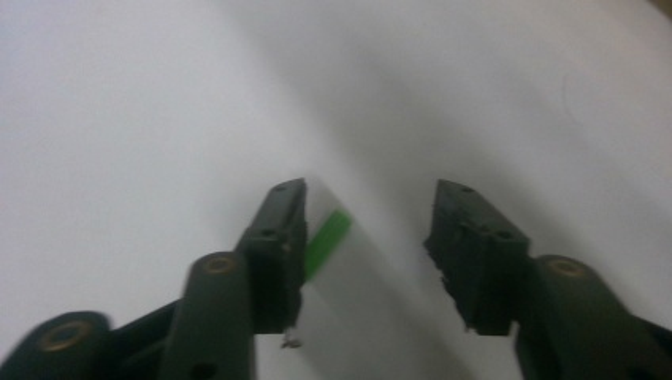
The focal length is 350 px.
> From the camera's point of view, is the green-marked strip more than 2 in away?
yes
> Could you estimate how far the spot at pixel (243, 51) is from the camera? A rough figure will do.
It's 5 in away.
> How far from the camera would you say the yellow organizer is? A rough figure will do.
I can't spot any yellow organizer.
